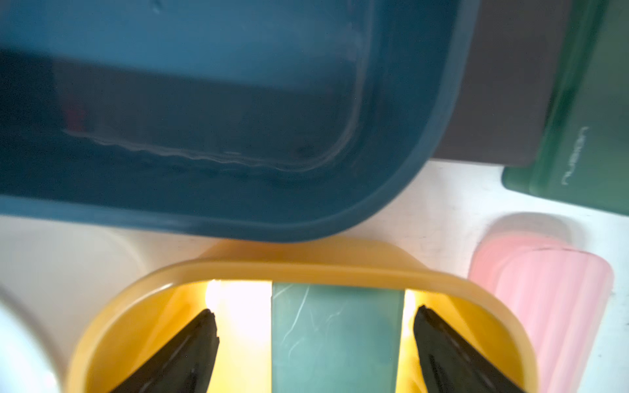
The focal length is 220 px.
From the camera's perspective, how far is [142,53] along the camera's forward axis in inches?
4.36

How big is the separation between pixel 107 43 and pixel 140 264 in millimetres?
109

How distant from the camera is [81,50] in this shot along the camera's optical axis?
109 millimetres

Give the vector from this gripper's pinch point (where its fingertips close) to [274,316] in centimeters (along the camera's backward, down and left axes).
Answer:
(-1.3, 0.5, 2.1)

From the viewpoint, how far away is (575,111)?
0.11 metres

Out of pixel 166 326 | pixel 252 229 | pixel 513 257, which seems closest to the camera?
pixel 252 229

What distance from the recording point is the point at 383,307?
113 mm

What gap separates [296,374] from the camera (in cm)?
11.5

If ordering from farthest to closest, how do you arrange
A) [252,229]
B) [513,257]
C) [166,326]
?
[513,257]
[166,326]
[252,229]

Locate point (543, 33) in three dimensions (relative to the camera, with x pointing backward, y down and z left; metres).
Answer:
(-0.101, -0.069, -0.105)

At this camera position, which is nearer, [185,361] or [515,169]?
[185,361]

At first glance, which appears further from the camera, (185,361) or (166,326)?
(166,326)

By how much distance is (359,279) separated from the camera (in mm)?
71

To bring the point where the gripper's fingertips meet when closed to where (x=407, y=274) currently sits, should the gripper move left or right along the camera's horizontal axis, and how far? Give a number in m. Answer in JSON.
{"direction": "right", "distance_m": 0.029}

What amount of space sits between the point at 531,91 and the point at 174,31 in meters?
0.18

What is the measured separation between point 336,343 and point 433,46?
4.98 inches

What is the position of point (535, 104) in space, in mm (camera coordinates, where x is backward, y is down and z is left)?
(-106, -40, -106)

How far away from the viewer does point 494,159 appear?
110 mm

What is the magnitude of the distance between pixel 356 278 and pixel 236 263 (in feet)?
0.12

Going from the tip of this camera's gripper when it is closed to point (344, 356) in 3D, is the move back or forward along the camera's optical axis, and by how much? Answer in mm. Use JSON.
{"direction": "forward", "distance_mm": 21}

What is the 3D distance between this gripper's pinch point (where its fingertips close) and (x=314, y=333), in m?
0.02

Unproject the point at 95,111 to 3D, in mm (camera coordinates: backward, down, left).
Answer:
(-114, -40, 113)

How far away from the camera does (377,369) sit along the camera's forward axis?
0.12 metres

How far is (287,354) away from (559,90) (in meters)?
0.19

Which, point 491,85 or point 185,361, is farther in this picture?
point 491,85

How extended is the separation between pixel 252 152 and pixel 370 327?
10.7 cm

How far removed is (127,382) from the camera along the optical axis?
0.06 metres
